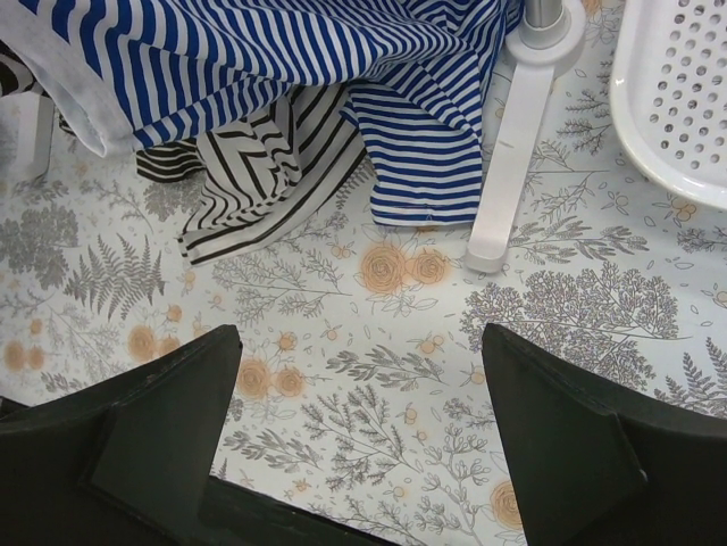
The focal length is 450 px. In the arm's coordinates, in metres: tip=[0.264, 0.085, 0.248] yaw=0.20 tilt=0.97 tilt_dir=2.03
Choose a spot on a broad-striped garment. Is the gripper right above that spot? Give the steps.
Broad-striped garment: at (140, 73)
Where the gripper would land: (463, 316)
Error right in the image ≈ -0.098 m
Error up in the image ≈ 0.107 m
Image right, in the arm's axes = (cos(yaw), sin(yaw)) = (cos(0.20), sin(0.20)) = (0.980, 0.199)
Image up, in the arm's axes = (-sin(yaw), cos(yaw)) = (-0.199, 0.980)
Move = error right × image right + error up × image up = -0.098 × (0.980, 0.199) + 0.107 × (-0.199, 0.980) = (-0.117, 0.085) m
New position = tip + move = (0.264, 0.085) + (-0.117, 0.085) = (0.147, 0.170) m
Distance to move = √((-0.117)² + 0.085²) = 0.145 m
Lined up (within 0.02 m)? 0.145 ≥ 0.02, so no
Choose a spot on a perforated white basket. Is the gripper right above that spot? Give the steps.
Perforated white basket: at (670, 65)
Where the gripper would land: (463, 316)
Error right in the image ≈ 0.151 m
Error up in the image ≈ 0.183 m
Image right, in the arm's axes = (cos(yaw), sin(yaw)) = (cos(0.20), sin(0.20)) = (0.980, 0.199)
Image up, in the arm's axes = (-sin(yaw), cos(yaw)) = (-0.199, 0.980)
Move = error right × image right + error up × image up = 0.151 × (0.980, 0.199) + 0.183 × (-0.199, 0.980) = (0.112, 0.209) m
New position = tip + move = (0.264, 0.085) + (0.112, 0.209) = (0.376, 0.294) m
Distance to move = √(0.112² + 0.209²) = 0.237 m
Lined up (within 0.02 m)? 0.237 ≥ 0.02, so no
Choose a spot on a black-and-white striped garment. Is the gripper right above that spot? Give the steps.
Black-and-white striped garment: at (276, 164)
Where the gripper would land: (463, 316)
Error right in the image ≈ -0.138 m
Error up in the image ≈ 0.122 m
Image right, in the arm's axes = (cos(yaw), sin(yaw)) = (cos(0.20), sin(0.20)) = (0.980, 0.199)
Image up, in the arm's axes = (-sin(yaw), cos(yaw)) = (-0.199, 0.980)
Move = error right × image right + error up × image up = -0.138 × (0.980, 0.199) + 0.122 × (-0.199, 0.980) = (-0.160, 0.092) m
New position = tip + move = (0.264, 0.085) + (-0.160, 0.092) = (0.104, 0.177) m
Distance to move = √((-0.160)² + 0.092²) = 0.185 m
Lined up (within 0.02 m)? 0.185 ≥ 0.02, so no
